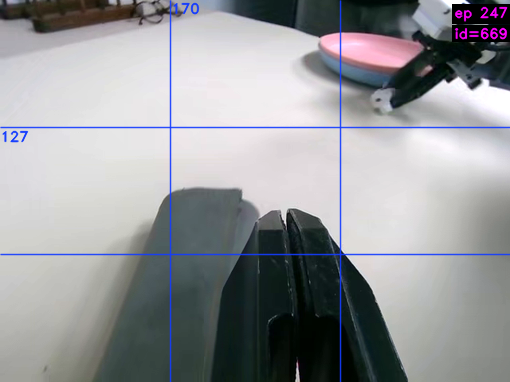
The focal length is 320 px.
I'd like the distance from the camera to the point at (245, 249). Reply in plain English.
Relative to the camera, the point at (245, 249) sits at a depth of 0.08 m.

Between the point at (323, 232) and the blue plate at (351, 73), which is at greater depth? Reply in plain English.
Of the two, the point at (323, 232) and the blue plate at (351, 73), the farther is the blue plate at (351, 73).

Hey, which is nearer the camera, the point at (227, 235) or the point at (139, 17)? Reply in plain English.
Of the point at (139, 17) and the point at (227, 235), the one nearer the lens is the point at (227, 235).

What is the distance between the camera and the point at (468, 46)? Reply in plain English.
Looking through the camera, the point at (468, 46) is about 0.30 m away.

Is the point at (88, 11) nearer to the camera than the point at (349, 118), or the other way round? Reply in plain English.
In the depth comparison of the point at (349, 118) and the point at (88, 11), the closer one is the point at (349, 118).

